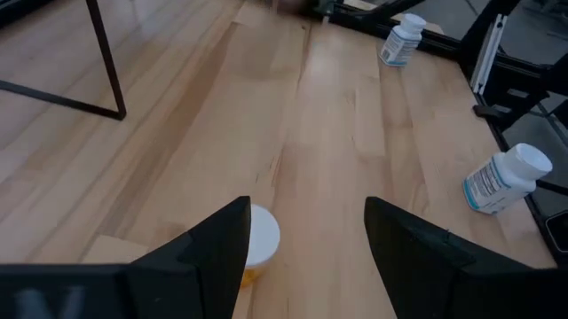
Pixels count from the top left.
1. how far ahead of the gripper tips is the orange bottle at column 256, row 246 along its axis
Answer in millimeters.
~64 millimeters
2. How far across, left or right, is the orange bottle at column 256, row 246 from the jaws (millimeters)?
left: 30 millimeters
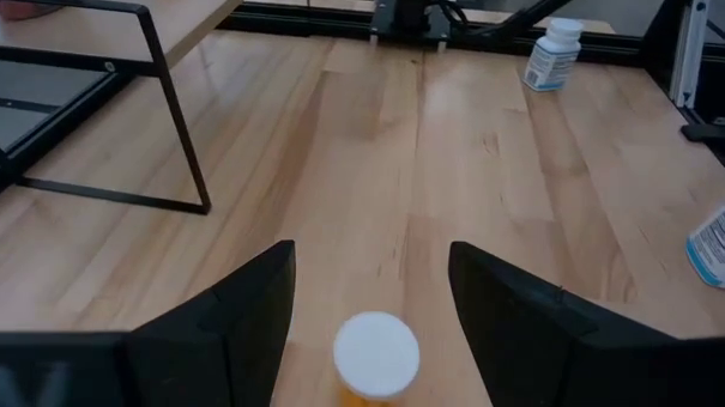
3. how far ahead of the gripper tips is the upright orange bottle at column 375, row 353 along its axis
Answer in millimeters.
~64 millimeters
